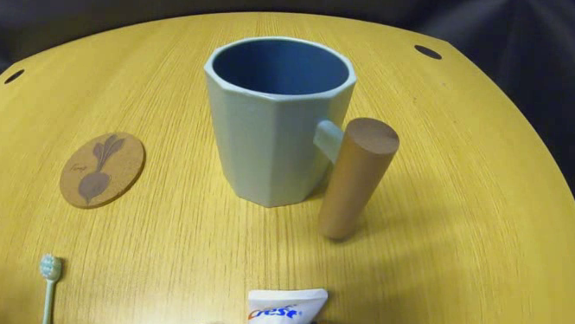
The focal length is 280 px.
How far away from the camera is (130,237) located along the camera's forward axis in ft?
0.52

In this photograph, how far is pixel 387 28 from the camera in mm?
490

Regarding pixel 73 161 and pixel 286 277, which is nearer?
pixel 286 277

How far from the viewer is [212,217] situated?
0.18 meters

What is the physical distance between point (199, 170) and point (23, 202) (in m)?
0.17

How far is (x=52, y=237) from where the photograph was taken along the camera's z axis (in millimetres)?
147

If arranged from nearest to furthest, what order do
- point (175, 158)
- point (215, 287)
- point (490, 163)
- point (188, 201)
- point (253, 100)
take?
1. point (253, 100)
2. point (215, 287)
3. point (188, 201)
4. point (175, 158)
5. point (490, 163)

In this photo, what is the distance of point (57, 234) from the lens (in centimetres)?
14.9

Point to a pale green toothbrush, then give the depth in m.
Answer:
(47, 320), 0.101 m

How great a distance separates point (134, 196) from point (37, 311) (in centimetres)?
12.9

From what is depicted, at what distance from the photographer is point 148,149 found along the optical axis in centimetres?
21.2

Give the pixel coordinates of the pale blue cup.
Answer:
(275, 130)

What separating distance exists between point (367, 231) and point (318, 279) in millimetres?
52

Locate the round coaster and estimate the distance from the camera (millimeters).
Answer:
(102, 170), 190 millimeters

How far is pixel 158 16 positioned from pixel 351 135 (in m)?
0.59

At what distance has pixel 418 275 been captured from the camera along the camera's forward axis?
15.9 cm

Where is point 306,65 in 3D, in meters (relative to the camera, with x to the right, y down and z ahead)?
(0.013, -0.070, 0.167)

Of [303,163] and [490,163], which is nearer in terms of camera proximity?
[303,163]

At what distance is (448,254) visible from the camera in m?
0.17

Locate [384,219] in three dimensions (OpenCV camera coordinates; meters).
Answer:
(0.070, 0.044, 0.186)
